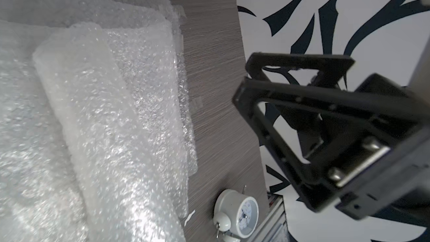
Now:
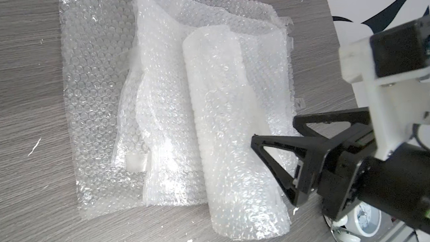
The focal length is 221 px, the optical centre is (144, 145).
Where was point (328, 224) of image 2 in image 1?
[216, 226]
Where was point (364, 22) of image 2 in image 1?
[265, 19]
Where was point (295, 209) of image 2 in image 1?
[186, 220]
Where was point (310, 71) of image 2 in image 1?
[211, 70]
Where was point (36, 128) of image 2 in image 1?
out of view
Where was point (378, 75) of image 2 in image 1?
moved
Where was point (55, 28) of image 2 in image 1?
out of view
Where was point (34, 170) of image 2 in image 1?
out of view
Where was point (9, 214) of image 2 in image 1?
out of view
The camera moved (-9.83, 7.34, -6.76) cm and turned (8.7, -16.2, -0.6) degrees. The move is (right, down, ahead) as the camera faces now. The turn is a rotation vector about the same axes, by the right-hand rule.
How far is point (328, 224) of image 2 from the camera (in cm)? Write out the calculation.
In image 1: (216, 226)
Lens distortion: small, but non-square pixels can throw off triangulation
Estimated depth ≈ 42.1 cm
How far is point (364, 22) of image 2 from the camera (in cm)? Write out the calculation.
In image 1: (265, 19)
Lens distortion: small, but non-square pixels can throw off triangulation
Estimated depth ≈ 51.8 cm
